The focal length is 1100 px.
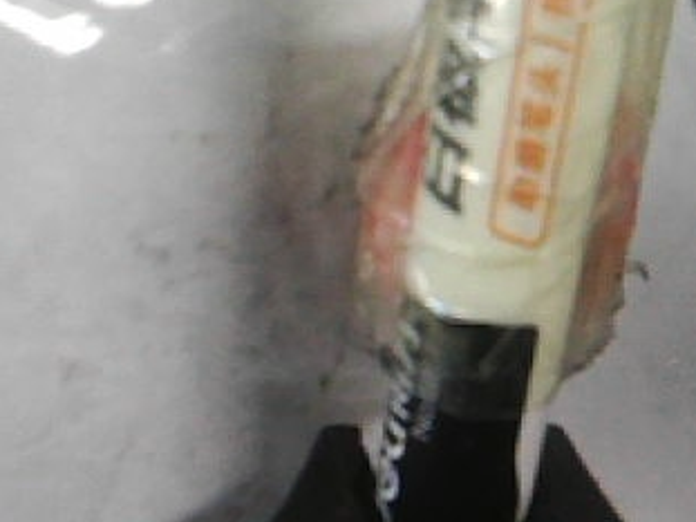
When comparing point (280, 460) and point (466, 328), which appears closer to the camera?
point (466, 328)

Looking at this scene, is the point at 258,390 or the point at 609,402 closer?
the point at 258,390

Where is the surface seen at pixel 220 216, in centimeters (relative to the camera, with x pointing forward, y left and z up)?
(11.4, 1.3, 0.5)

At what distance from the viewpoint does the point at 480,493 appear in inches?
3.69

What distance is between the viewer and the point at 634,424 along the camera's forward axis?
158 mm

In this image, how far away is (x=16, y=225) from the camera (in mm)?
104

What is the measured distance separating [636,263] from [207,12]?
0.072m

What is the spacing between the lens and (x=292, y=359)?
12.4cm

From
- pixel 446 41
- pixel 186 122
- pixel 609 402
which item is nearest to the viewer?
pixel 446 41

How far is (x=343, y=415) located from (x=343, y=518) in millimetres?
37

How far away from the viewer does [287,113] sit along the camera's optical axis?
11.4 centimetres

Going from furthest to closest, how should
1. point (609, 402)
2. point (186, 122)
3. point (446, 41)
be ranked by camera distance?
1. point (609, 402)
2. point (186, 122)
3. point (446, 41)

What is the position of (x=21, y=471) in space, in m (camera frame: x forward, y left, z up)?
(0.112, 0.031, -0.020)

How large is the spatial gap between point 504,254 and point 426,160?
10 mm

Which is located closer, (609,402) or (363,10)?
(363,10)

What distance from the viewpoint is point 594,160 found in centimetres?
8.7

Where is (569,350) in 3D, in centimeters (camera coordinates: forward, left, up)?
(9.6, -1.9, -0.8)

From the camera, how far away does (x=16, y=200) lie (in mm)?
103

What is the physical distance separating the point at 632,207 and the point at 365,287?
0.026 meters

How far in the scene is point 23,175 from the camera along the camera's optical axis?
0.103 meters

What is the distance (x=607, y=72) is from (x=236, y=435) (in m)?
0.060

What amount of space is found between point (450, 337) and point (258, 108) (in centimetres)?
3.6

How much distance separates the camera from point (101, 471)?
0.116 metres
